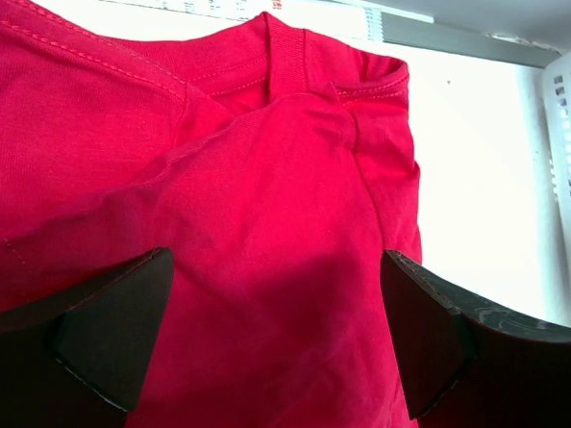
Of pixel [56, 362] and pixel [209, 49], the one nearer the lens is pixel [56, 362].
Along the camera's viewing axis, pixel [366, 262] is 18.9 cm out.
From the camera's viewpoint, the closer of pixel [1, 326] and pixel [473, 236] is pixel [1, 326].
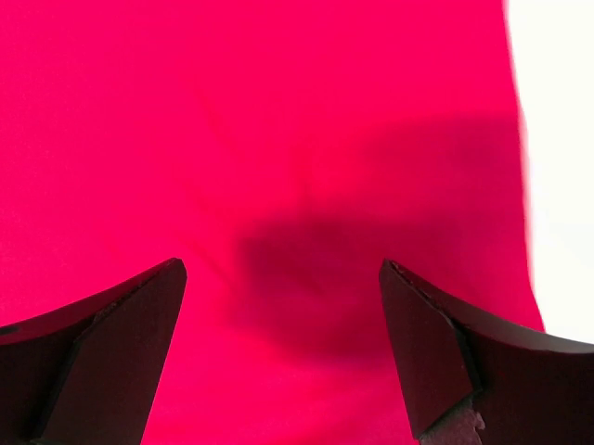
Of pixel [329, 410] and pixel [95, 47], the one nearer the lens is pixel [95, 47].
Along the camera's viewing axis, pixel [535, 237] is 17.2 cm out.
From the camera's viewpoint, the closer of pixel [198, 69] and pixel [178, 304] is pixel [178, 304].
